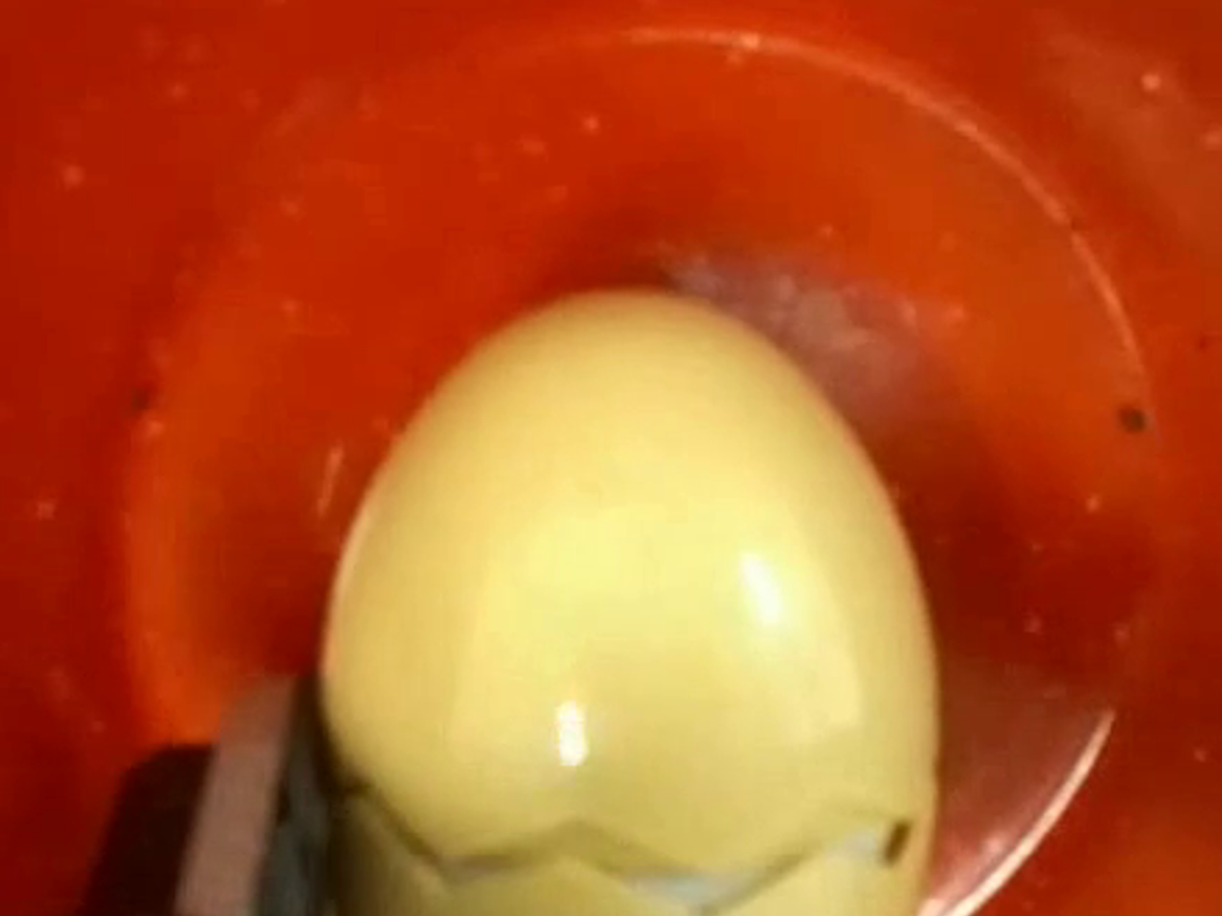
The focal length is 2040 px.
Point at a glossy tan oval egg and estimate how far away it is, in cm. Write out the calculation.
Location: (630, 627)
Edges: (332, 732), (933, 732)
Apparent size = 933 − 332 = 601 px
Actual size ≈ 4.3 cm
Distance = focal length × actual size / apparent size = 2040 × 4.3 / 601 = 14.6 cm
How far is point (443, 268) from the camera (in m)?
0.17
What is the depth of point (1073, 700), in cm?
18.0
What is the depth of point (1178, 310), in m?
0.17
